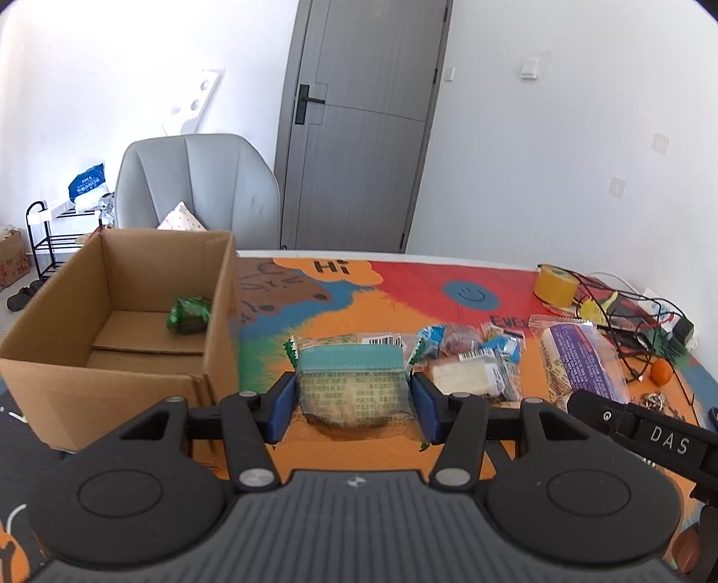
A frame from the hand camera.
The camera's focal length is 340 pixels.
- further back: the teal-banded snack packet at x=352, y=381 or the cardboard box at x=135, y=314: The cardboard box.
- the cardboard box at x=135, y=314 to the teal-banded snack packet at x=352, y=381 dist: 294 mm.
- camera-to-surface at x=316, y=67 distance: 1439 mm.
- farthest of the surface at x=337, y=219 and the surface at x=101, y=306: The surface at x=337, y=219.
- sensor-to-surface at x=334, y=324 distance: 370 mm.
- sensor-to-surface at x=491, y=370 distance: 265 mm.
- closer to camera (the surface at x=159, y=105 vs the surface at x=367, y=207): The surface at x=159, y=105.
